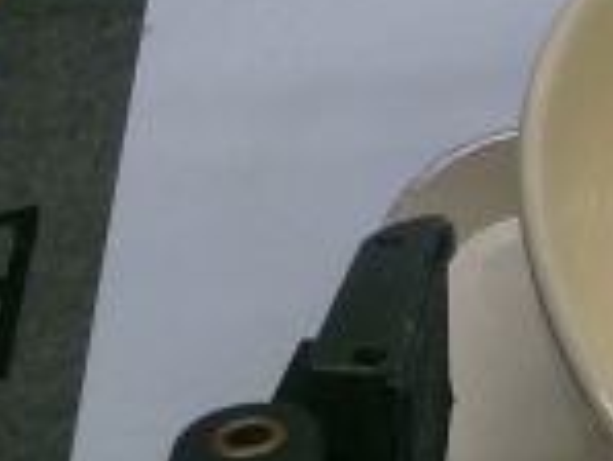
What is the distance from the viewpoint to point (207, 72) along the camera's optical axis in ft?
0.679

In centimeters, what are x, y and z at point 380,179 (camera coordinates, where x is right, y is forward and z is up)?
(1.6, 18.3, 1.0)

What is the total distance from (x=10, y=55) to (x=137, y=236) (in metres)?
1.031

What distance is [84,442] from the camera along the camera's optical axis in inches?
6.33

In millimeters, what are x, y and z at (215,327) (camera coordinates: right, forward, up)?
(-15, 170, -18)

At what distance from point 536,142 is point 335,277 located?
0.261 ft

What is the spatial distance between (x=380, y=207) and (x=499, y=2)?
0.212 ft

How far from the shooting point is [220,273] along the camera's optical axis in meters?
0.176

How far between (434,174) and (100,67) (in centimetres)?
100.6

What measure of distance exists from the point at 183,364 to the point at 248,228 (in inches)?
1.19

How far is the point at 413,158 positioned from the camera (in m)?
0.185

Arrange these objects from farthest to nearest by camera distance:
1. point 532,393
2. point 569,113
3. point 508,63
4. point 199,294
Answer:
1. point 508,63
2. point 199,294
3. point 532,393
4. point 569,113

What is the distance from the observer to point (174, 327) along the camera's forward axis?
0.561 ft

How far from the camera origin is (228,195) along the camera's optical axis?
0.186 metres

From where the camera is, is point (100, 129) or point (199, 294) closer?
point (199, 294)

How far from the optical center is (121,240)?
18.4 cm

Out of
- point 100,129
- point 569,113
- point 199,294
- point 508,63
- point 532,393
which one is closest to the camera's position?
point 569,113

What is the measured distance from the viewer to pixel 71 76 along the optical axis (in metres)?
1.115

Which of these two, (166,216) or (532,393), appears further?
(166,216)

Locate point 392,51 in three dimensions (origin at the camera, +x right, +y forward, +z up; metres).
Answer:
(0.020, 0.203, 0.040)

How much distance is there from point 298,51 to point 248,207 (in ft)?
0.143

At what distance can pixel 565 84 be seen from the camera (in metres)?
0.105

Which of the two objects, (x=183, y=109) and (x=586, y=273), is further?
(x=183, y=109)
